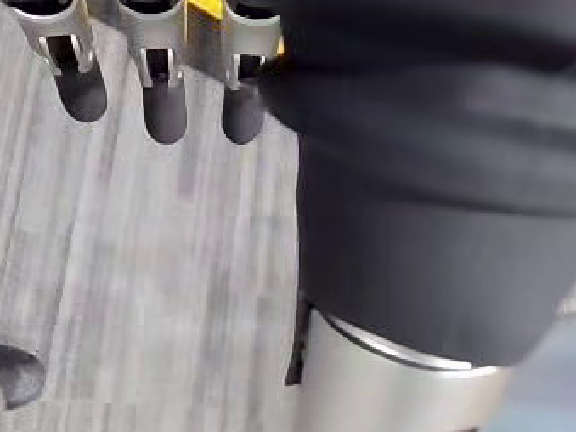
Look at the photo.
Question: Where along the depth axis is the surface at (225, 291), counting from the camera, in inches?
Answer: That's 29.9 inches.

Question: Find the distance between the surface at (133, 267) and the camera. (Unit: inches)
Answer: Looks like 26.6 inches.

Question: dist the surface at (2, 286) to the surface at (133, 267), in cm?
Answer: My estimate is 15.6 centimetres.

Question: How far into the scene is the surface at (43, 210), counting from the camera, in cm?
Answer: About 61.3 centimetres from the camera.

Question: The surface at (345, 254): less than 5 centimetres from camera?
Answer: Nope.

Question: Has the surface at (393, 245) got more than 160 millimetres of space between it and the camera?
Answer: Nope.

